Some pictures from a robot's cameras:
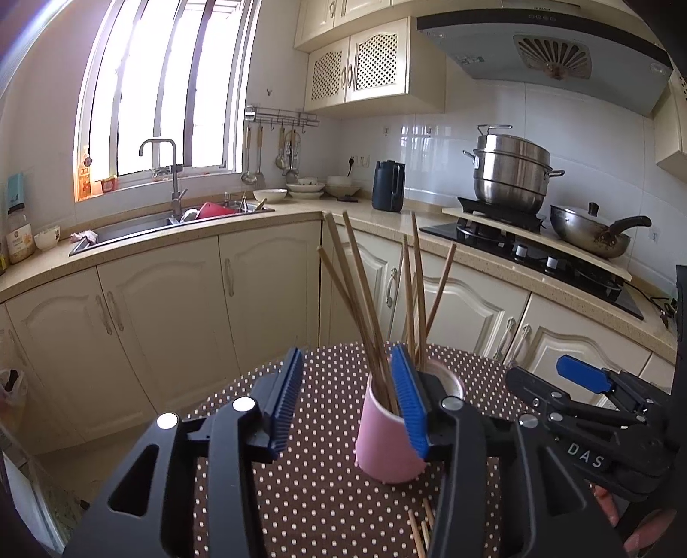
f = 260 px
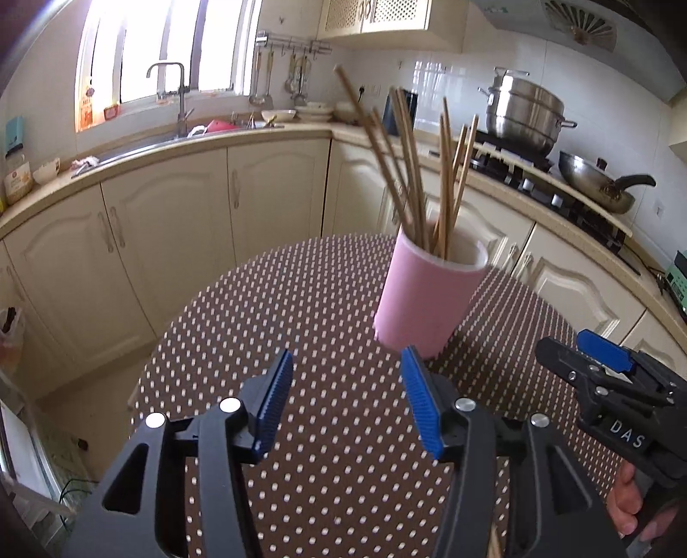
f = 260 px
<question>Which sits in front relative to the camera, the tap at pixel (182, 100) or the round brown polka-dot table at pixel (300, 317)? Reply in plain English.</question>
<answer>Between the tap at pixel (182, 100) and the round brown polka-dot table at pixel (300, 317), the one more in the foreground is the round brown polka-dot table.</answer>
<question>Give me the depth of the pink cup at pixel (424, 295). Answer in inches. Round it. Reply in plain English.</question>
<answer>From the viewpoint of this photo, the pink cup at pixel (424, 295) is 8 in away.</answer>
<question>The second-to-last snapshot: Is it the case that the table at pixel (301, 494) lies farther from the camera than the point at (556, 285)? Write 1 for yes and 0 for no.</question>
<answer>0</answer>
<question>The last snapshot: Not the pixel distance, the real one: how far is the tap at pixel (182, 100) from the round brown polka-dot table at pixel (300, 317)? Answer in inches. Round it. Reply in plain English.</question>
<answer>The segment joining the tap at pixel (182, 100) and the round brown polka-dot table at pixel (300, 317) has a length of 46 in.</answer>
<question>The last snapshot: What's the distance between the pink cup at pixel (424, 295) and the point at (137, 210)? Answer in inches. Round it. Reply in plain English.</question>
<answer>The pink cup at pixel (424, 295) and the point at (137, 210) are 33 in apart.</answer>
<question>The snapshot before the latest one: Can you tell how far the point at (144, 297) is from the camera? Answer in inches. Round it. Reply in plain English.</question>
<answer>Relative to the camera, the point at (144, 297) sits at a depth of 26 in.</answer>
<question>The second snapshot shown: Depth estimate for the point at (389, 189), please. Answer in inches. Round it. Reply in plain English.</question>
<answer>The estimated depth of the point at (389, 189) from the camera is 7 in.</answer>
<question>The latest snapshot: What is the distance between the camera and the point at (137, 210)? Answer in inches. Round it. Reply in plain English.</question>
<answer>The photo places the point at (137, 210) at a depth of 23 in.</answer>
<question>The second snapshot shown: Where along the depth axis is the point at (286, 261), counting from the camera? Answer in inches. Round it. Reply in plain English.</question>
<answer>The point at (286, 261) sits 14 in from the camera.</answer>
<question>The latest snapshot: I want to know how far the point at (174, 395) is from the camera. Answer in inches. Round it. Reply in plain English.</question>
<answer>The camera sees the point at (174, 395) at a depth of 7 in.</answer>
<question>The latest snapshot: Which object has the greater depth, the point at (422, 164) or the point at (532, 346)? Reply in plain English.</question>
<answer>Of the point at (422, 164) and the point at (532, 346), the more distant from the viewpoint is the point at (422, 164).</answer>
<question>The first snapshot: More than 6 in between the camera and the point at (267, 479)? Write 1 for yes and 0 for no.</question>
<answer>1</answer>
